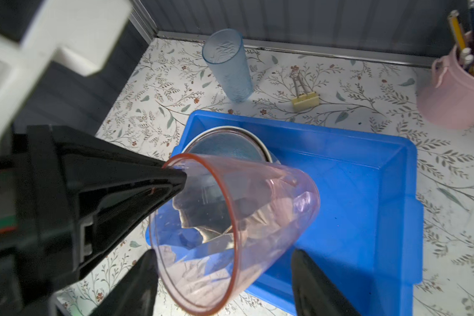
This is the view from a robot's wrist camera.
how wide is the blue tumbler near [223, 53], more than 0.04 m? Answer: yes
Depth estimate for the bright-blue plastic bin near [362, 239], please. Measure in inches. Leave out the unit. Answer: 13.2
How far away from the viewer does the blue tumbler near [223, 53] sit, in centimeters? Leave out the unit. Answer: 46.6
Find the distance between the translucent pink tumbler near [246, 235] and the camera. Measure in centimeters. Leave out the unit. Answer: 10.7
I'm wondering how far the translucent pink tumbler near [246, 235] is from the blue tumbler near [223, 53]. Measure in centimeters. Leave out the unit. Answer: 42.5
